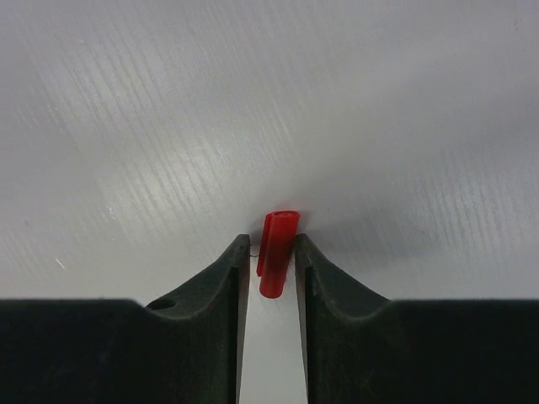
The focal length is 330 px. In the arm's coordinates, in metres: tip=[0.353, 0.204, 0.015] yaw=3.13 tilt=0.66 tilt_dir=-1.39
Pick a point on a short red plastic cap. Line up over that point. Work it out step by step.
Short red plastic cap: pixel (280, 231)
Going straight down, the gripper lands at: (272, 241)
Error right in the picture ≈ 0.004 m
Error up in the picture ≈ 0.006 m
Picture right, in the arm's axes = (cos(yaw), sin(yaw)) = (cos(3.13), sin(3.13)) = (-1.000, 0.012)
Picture up, in the arm's axes = (-sin(yaw), cos(yaw)) = (-0.012, -1.000)
Move = error right × picture right + error up × picture up = 0.004 × (-1.000, 0.012) + 0.006 × (-0.012, -1.000) = (-0.004, -0.006) m
New position = tip + move = (0.353, 0.204) + (-0.004, -0.006) = (0.349, 0.198) m
Length of the move = √((-0.004)² + (-0.006)²) = 0.007 m
Lined up before the move (within 0.02 m)? 0.007 < 0.02, so yes
